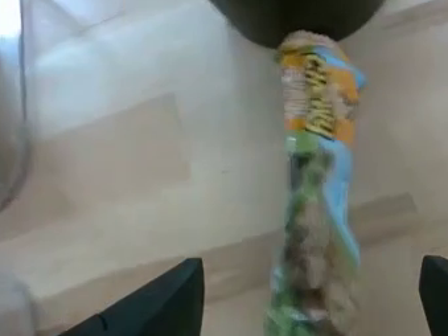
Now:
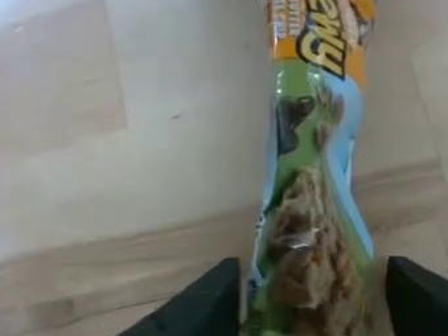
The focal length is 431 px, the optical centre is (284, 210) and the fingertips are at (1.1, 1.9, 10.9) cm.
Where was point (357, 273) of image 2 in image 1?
[346, 265]
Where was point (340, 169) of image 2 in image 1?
[334, 199]
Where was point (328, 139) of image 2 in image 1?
[323, 178]
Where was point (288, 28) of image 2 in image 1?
[296, 111]
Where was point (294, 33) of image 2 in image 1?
[300, 114]
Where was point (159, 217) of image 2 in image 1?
[212, 241]
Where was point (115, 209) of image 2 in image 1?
[181, 237]
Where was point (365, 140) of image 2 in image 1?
[356, 182]
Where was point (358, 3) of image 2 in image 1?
[346, 92]
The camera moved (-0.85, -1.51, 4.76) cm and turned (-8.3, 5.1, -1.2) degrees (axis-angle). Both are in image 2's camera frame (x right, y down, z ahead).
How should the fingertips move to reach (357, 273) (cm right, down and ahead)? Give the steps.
Match in image 1: (346, 265)
Lens distortion: small
Without the rotation = (346, 265) rotated by (8.3, -5.1, 1.2) degrees = (306, 203)
Shift in y = 203 - 273 = -70 px
Pixels from centre = 203 - 210 = -7 px
Depth = (focal length * move down - pixels from centre * move ahead) / shift = (431 * (-1.51) - (-7) * 4.76) / (-70) = (-650.81 - (-33.32)) / (-70) = -617.49 / (-70) = 8.8 cm
Right of the camera = (x - centre x) * depth / focal length = (357 - 284) * 8.8 / 431 = 1.5 cm
Down from the camera = (y - centre y) * depth / focal length = (273 - 210) * 8.8 / 431 = 1.3 cm
From the fingertips = (right, down, depth) - fingertips = (1.5, 1.3, 8.8) - (1.1, 1.9, 10.9) = (0.4, -0.6, -2.1) cm
Would closing now pinch that exact spot? maybe
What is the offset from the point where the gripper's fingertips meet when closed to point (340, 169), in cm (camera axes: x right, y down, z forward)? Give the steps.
Match in image 1: (334, 199)
Lens distortion: small
Without the rotation = (334, 199) rotated by (8.3, -5.1, 1.2) degrees = (297, 137)
Shift in x = 297 - 340 = -43 px
Pixels from centre = 297 - 284 = 13 px
Depth = (focal length * move right - pixels from centre * move ahead) / shift = (431 * (-0.85) - 13 * 4.76) / (-43) = (-366.35 - 61.88) / (-43) = -428.23 / (-43) = 10.0 cm
Right of the camera = (x - centre x) * depth / focal length = (340 - 284) * 10.0 / 431 = 1.3 cm
Down from the camera = (y - centre y) * depth / focal length = (169 - 210) * 10.0 / 431 = -1.0 cm
From the fingertips = (right, down, depth) - fingertips = (1.3, -1.0, 10.0) - (1.1, 1.9, 10.9) = (0.2, -2.9, -0.9) cm
Would closing now pinch that exact spot? no
